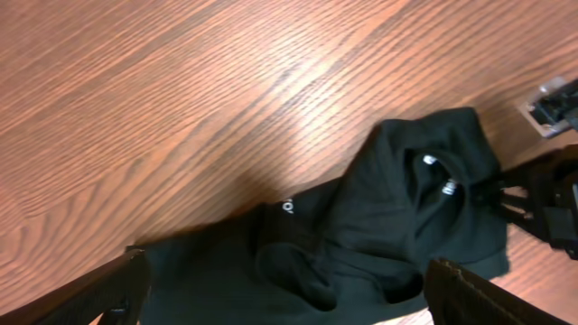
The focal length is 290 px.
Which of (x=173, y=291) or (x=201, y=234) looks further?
(x=201, y=234)

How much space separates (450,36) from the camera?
303 millimetres

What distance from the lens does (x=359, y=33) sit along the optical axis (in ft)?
0.982

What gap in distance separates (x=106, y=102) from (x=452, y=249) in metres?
0.383

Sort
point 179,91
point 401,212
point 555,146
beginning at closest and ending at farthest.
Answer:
point 401,212 → point 179,91 → point 555,146

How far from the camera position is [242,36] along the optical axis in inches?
11.63

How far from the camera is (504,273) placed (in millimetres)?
310

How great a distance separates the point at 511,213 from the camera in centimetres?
27.2

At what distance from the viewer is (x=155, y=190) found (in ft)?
1.018

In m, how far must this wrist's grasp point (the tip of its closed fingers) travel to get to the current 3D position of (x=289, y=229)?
0.189

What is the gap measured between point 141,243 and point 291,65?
0.249 meters

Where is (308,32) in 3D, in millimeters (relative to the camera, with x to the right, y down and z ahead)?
(19, -133, 297)

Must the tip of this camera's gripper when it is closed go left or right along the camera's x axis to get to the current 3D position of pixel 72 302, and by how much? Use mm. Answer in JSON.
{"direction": "left", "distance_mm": 46}

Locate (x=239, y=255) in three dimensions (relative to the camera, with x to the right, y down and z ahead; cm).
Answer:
(-4.9, 8.9, 28.4)

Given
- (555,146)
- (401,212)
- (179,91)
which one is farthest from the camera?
(555,146)

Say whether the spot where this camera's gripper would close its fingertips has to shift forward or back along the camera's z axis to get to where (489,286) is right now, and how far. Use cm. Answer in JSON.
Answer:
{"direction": "back", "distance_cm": 2.5}

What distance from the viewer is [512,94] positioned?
313mm

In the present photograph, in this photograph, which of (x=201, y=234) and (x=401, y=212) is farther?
(x=201, y=234)

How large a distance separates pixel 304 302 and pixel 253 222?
0.300ft

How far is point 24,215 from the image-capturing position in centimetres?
30.8

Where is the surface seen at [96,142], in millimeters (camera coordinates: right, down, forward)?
(-201, -22, 302)

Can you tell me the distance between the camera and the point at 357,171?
0.292 meters

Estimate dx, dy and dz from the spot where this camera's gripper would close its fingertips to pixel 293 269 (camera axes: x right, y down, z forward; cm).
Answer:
(0.5, 6.7, 18.4)

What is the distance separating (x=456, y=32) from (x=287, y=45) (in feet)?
0.580

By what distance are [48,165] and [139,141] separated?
0.099m

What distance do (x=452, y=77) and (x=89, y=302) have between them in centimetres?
34.7
